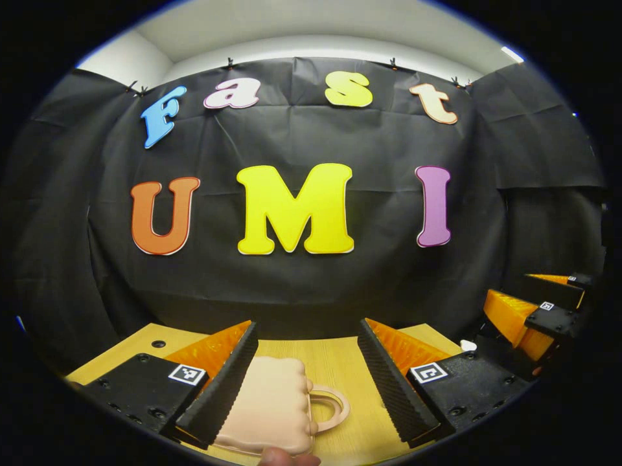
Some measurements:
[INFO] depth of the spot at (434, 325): 58.7 cm
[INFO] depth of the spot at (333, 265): 54.7 cm
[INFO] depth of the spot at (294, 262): 54.3 cm
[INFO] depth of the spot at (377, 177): 55.7 cm
